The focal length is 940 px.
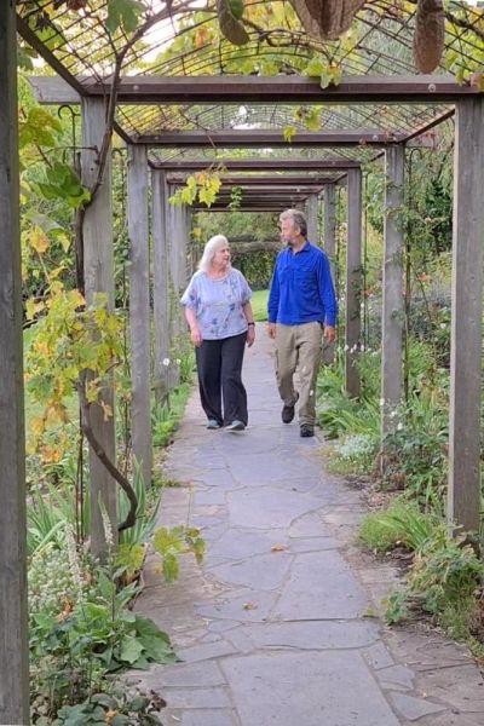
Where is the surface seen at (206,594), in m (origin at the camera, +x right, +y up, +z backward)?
(-0.17, -1.08, -4.38)

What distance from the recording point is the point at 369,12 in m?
4.07

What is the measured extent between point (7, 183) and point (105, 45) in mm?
2016

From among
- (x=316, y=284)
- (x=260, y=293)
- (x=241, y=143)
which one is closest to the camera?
(x=241, y=143)

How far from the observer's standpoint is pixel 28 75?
14.7 ft

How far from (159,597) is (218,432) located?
4.10 m

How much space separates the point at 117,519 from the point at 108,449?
15.3 inches

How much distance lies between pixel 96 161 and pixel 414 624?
236cm

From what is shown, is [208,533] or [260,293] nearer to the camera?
[208,533]

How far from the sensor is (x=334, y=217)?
11.5 m

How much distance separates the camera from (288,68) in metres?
4.25

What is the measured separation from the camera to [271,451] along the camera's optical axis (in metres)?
7.56

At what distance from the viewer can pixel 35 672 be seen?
3082 millimetres

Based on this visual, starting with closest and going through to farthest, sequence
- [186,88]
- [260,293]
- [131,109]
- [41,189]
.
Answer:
[41,189] < [186,88] < [131,109] < [260,293]

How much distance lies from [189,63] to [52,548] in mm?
2297

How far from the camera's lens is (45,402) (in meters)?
3.66

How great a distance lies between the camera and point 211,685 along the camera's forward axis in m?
3.41

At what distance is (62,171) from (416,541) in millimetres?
2666

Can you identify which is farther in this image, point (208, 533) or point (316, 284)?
point (316, 284)

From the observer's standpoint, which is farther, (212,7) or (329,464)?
(329,464)

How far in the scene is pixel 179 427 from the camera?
28.7 feet

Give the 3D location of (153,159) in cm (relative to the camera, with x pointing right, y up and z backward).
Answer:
(-76, 175, -812)

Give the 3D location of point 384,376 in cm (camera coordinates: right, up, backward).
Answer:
(99, -10, -656)
